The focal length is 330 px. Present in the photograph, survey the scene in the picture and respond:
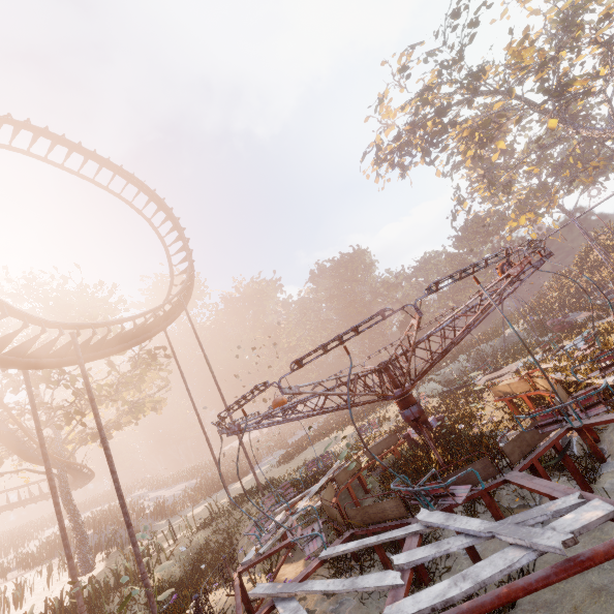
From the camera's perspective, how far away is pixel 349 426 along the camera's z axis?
26670 mm

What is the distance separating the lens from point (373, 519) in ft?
22.2

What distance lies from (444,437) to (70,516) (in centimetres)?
2303

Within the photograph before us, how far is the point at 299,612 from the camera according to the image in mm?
5169

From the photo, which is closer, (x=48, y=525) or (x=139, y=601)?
(x=139, y=601)

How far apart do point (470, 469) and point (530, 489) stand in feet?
4.96

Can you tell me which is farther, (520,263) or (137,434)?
(137,434)

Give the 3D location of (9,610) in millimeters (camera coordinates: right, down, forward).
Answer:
(-15198, 15486, 17212)

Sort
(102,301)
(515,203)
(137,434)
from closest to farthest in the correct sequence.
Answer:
(102,301) < (515,203) < (137,434)

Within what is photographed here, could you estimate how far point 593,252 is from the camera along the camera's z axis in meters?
33.7

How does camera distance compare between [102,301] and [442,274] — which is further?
[442,274]

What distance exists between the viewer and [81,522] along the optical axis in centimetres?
2081

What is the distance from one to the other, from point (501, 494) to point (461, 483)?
7.26 feet

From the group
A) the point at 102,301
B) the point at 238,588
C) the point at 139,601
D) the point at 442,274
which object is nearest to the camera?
the point at 238,588

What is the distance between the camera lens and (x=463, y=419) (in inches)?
485

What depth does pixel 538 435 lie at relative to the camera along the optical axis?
20.8 ft

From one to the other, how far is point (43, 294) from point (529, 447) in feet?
88.9

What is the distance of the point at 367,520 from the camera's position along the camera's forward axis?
22.6 feet

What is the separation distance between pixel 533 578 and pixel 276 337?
6656cm

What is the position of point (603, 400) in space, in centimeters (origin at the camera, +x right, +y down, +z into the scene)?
(424, 133, 480)

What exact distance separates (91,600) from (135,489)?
145ft

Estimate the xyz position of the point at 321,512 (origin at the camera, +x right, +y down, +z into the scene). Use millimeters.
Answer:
(539, 7449, 12233)

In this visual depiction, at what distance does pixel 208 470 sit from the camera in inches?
1763
